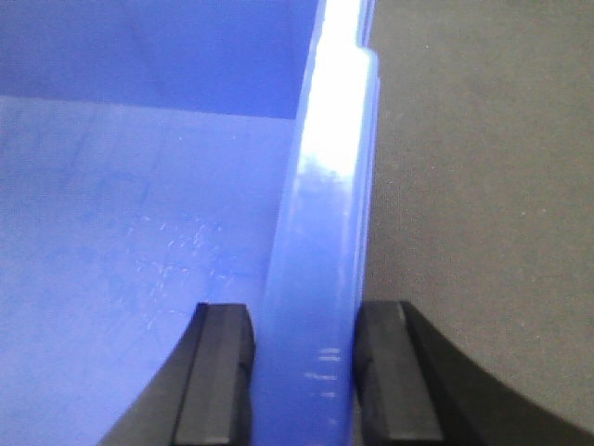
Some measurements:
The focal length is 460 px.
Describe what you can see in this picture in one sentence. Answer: Two black gripper fingers sit on either side of the shiny rim of what looks like a blue plastic bin, with a plain dark grey-brown surface to the right.
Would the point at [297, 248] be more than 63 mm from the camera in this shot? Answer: Yes.
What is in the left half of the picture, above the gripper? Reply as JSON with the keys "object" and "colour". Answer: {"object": "bin", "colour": "blue"}
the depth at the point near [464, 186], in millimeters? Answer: 506
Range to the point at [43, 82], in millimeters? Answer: 331
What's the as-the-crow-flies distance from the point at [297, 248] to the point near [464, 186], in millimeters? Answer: 441
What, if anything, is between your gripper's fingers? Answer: The rim of a blue bin
